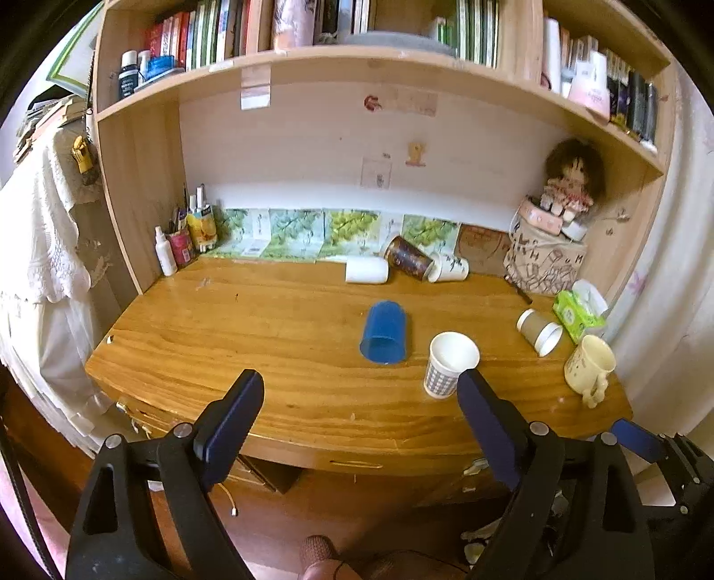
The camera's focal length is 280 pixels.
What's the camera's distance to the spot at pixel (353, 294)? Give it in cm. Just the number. 57
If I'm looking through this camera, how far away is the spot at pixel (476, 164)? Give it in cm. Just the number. 58
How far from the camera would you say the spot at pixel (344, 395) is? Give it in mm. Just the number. 384
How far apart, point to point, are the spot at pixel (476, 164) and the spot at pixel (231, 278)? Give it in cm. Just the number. 66
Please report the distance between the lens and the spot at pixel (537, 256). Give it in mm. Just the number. 558
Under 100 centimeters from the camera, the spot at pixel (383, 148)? yep
